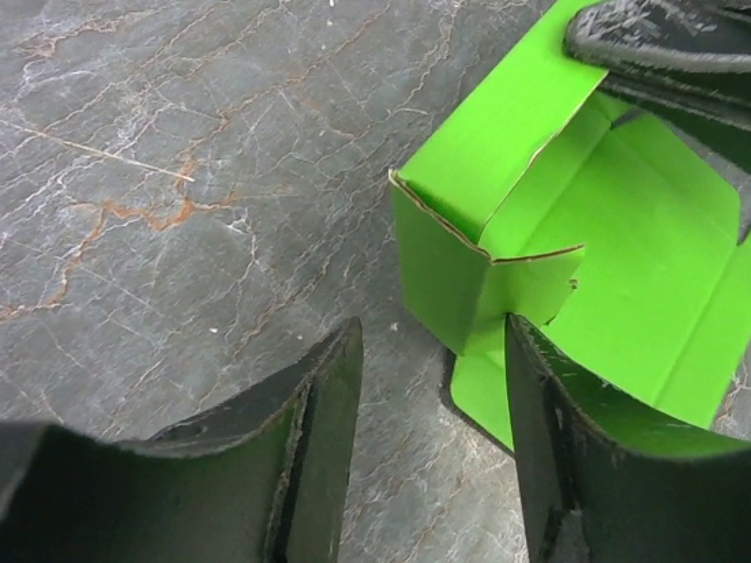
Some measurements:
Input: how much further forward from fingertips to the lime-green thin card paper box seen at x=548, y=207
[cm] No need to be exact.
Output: Approximately 8cm.
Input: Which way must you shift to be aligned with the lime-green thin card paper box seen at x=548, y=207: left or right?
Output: Right.
